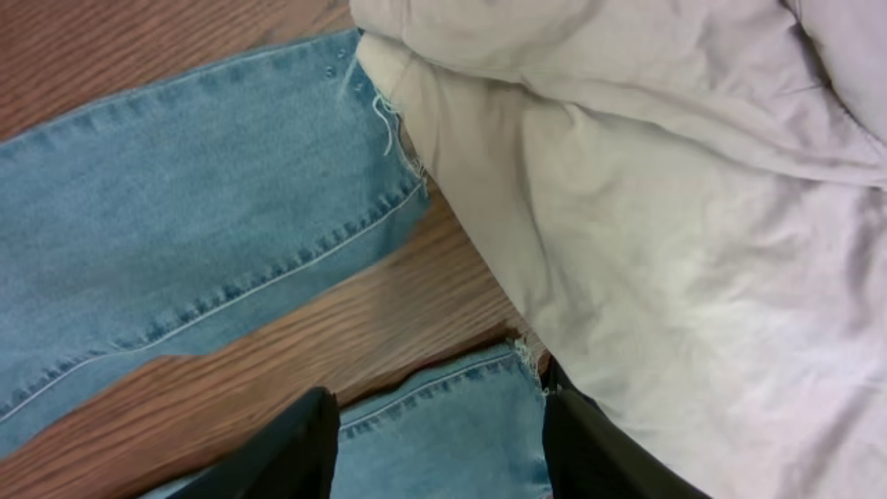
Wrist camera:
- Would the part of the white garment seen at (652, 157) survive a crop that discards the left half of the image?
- yes
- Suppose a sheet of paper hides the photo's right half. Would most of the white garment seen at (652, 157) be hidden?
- yes
